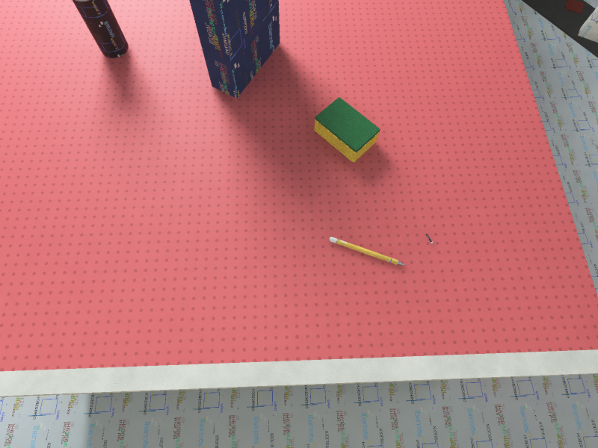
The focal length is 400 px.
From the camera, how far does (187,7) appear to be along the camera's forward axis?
2.780 ft

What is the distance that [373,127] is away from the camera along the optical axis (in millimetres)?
694

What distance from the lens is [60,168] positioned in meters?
0.697

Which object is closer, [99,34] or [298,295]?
[298,295]

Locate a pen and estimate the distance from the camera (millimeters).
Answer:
(365, 251), 642 millimeters

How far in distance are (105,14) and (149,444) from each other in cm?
116.0

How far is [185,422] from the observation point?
123.5 centimetres

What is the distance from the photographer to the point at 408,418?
1.252m

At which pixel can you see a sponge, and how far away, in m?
(346,129), 0.691 m

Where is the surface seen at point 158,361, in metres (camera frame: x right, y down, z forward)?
(-0.205, 0.199, 0.581)

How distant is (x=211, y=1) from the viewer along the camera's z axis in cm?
57.6

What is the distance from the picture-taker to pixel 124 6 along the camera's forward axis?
0.846 m

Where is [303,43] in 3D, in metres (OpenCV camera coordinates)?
(0.010, -0.368, 0.816)

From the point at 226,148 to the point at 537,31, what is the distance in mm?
1875

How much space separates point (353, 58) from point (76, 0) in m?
0.501

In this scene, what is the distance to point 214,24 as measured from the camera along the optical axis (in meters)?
0.613

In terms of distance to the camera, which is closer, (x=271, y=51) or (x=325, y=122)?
(x=325, y=122)

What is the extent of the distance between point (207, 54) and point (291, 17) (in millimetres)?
253

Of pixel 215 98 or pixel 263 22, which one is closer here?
pixel 263 22
